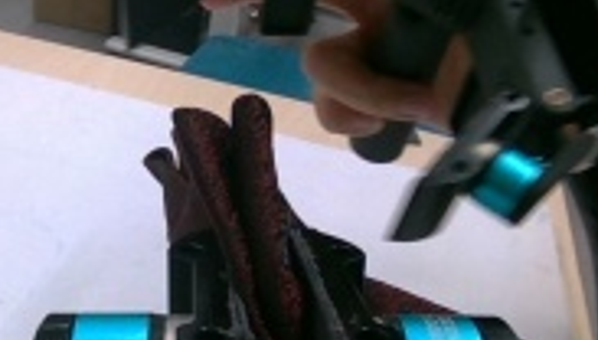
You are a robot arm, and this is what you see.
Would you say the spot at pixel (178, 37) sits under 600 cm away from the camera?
yes
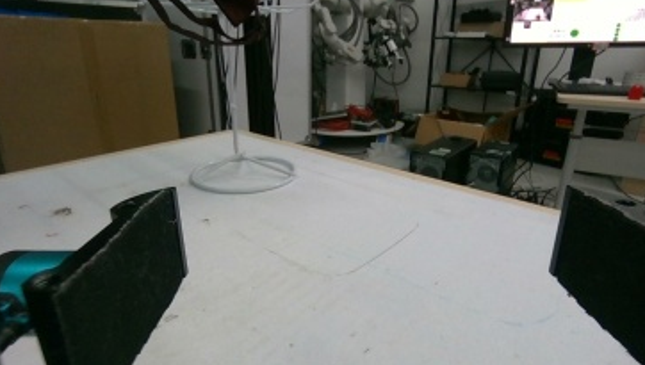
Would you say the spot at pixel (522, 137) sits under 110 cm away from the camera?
no
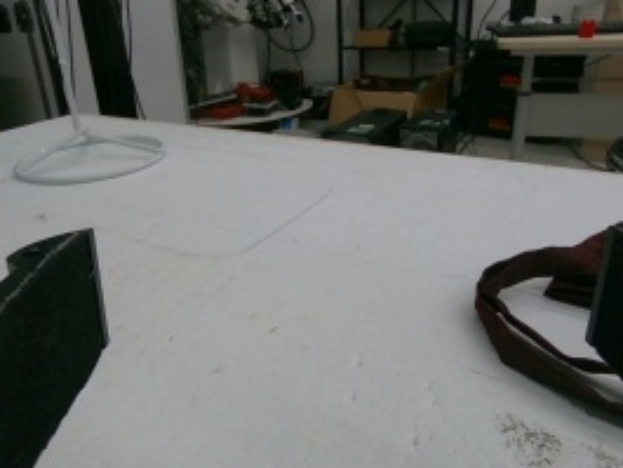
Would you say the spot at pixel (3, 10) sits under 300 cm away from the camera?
yes
